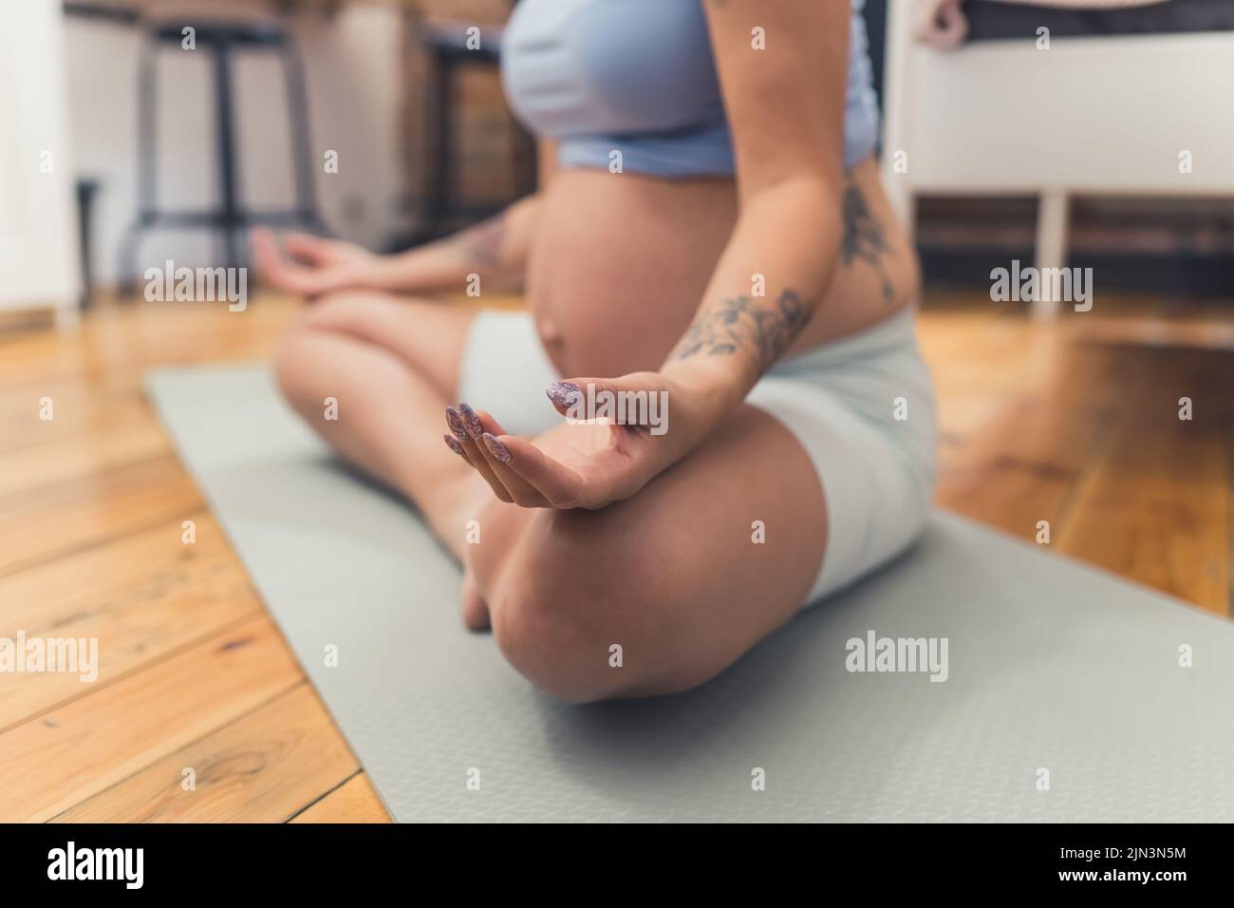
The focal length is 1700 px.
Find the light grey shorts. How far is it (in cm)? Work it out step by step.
Position in the image: (807, 398)
Opposite edges: (463, 357), (933, 461)
Apparent size = √((933 - 463)² + (461 - 357)²) = 481 px
Physical size ≈ 41.0 cm
Distance from the camera = focal length × physical size / apparent size = 1700 × 41.0 / 481 = 144.9 cm
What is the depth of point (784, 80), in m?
1.28
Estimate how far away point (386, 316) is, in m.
1.81
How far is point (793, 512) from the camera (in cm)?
127.3
